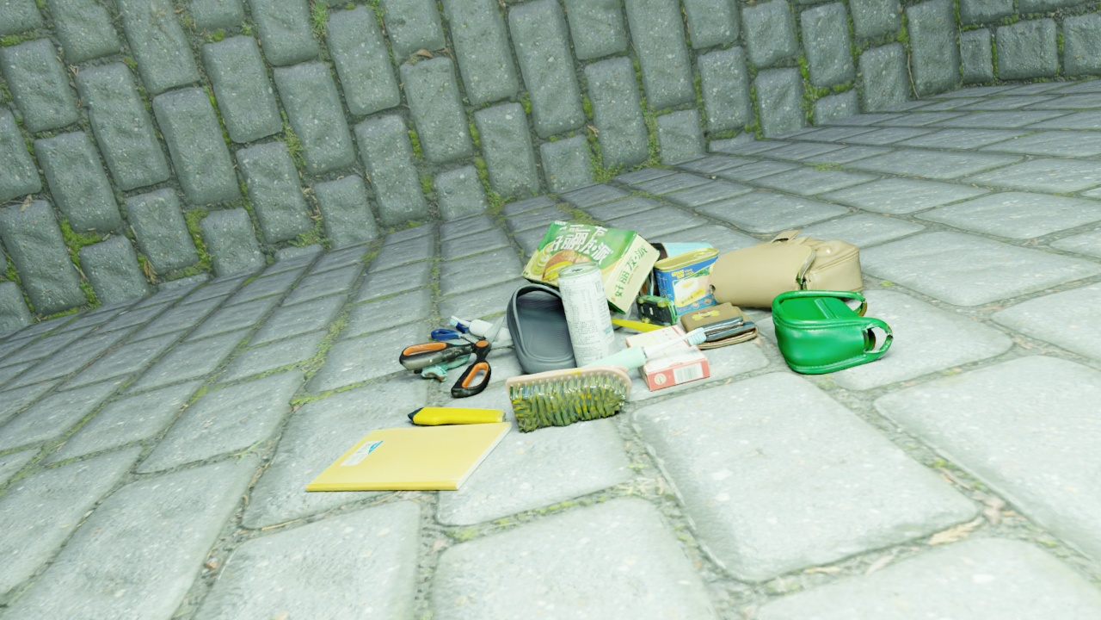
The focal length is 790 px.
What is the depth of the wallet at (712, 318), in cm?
109.1
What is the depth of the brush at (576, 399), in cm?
93.4
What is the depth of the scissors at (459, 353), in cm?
118.5
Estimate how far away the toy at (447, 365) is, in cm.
121.9
